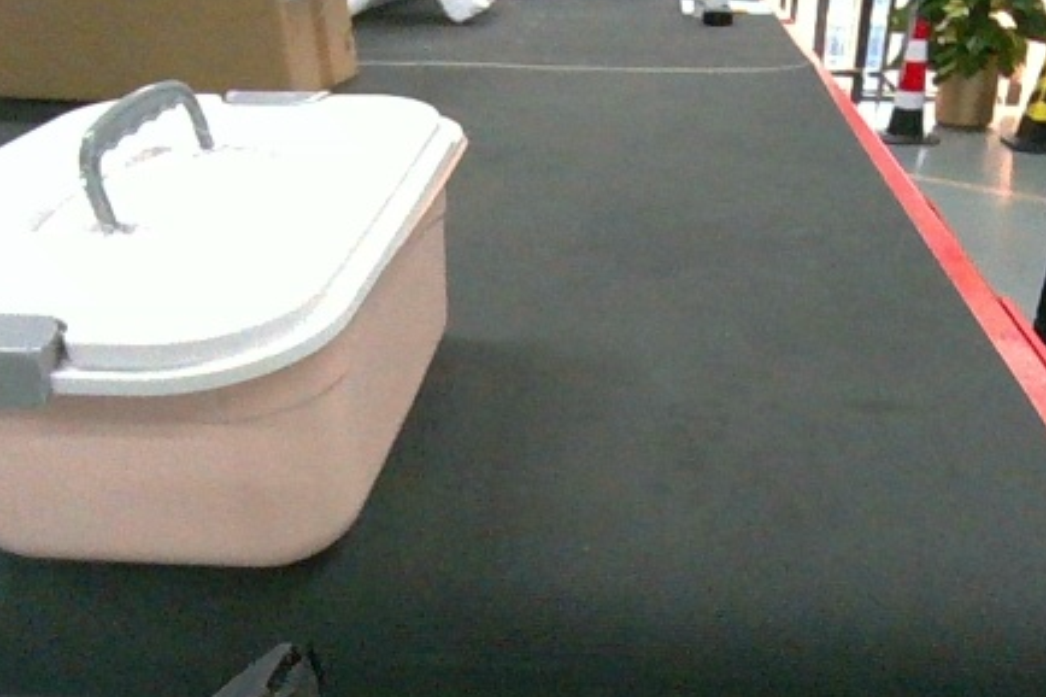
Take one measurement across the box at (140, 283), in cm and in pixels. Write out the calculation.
Actual span ≈ 22.7 cm
Endpoints: (125, 561), (151, 87)
Span in pixels = √((151 − 125)² + (561 − 87)²) = 475 px
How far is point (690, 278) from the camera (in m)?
0.80
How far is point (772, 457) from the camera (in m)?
0.56
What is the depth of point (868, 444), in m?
0.57
